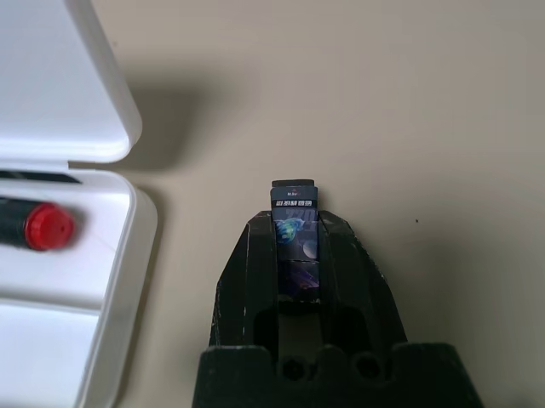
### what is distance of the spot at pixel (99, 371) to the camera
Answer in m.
About 0.094m

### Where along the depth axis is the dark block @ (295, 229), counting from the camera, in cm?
About 10.4cm

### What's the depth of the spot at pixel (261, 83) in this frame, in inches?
About 5.8in

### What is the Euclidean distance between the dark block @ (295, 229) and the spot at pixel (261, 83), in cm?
About 7.5cm

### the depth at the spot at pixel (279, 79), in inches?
About 5.8in

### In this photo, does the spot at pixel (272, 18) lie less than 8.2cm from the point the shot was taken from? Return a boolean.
False

